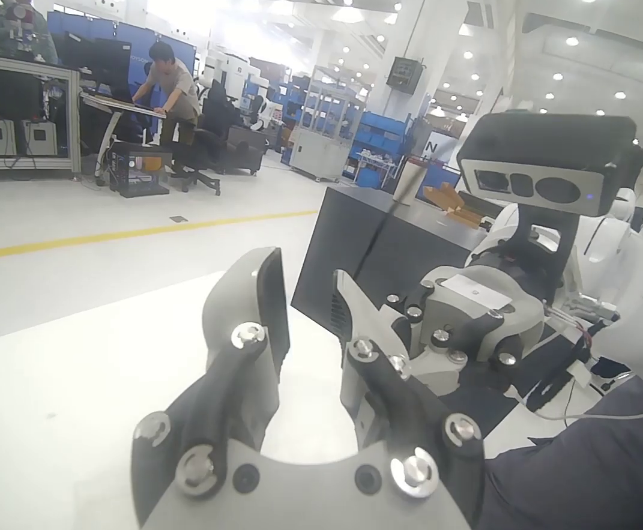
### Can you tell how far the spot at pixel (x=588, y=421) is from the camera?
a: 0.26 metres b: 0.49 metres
b

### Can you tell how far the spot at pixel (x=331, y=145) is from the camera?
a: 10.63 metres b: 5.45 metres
b

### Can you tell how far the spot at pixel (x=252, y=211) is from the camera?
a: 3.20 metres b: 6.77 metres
a

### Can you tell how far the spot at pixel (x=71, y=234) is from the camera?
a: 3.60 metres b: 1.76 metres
b

